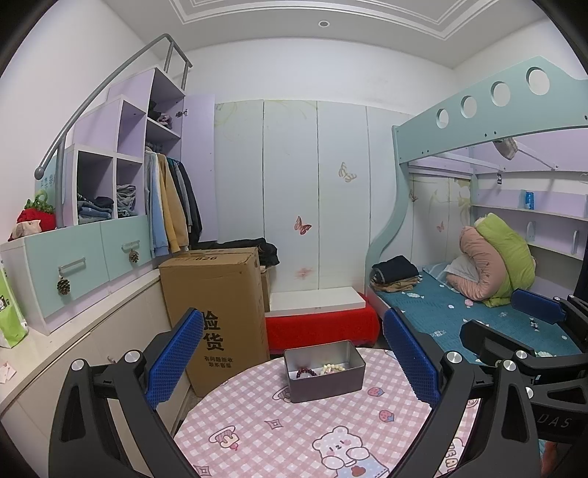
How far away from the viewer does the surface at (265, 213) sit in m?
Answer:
In this image, the depth of the surface at (265, 213) is roughly 1.63 m.
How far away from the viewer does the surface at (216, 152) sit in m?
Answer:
In this image, the depth of the surface at (216, 152) is roughly 1.51 m.
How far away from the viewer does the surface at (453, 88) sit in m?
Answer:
In this image, the depth of the surface at (453, 88) is roughly 1.49 m.
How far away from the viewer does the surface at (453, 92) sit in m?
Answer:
In this image, the depth of the surface at (453, 92) is roughly 1.50 m.
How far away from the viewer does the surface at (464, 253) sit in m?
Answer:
In this image, the depth of the surface at (464, 253) is roughly 1.39 m.
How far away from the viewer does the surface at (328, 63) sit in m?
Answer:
In this image, the depth of the surface at (328, 63) is roughly 1.43 m.
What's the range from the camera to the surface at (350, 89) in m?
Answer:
The depth of the surface at (350, 89) is 1.48 m.
